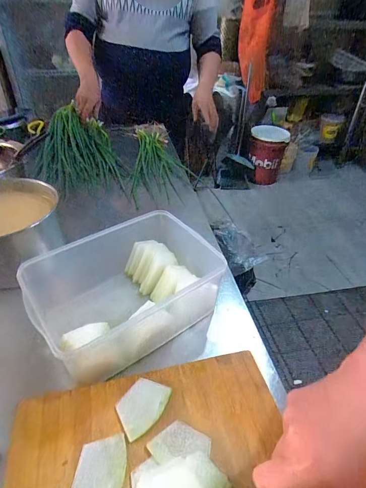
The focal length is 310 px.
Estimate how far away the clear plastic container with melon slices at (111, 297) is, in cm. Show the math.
Endpoints: (39, 332), (225, 260)
True span ≈ 31.5 cm
Span in pixels = √((225 - 39)² + (332 - 260)²) = 199 px
Distance from the camera = focal length · true span / span in pixels = 310 · 31.5 / 199 = 49.1 cm
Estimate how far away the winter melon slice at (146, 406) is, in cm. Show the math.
Endpoints: (171, 388), (127, 439)
True span ≈ 8.2 cm
Span in pixels = √((171 - 127)² + (439 - 388)²) = 67 px
Distance from the camera = focal length · true span / span in pixels = 310 · 8.2 / 67 = 37.9 cm
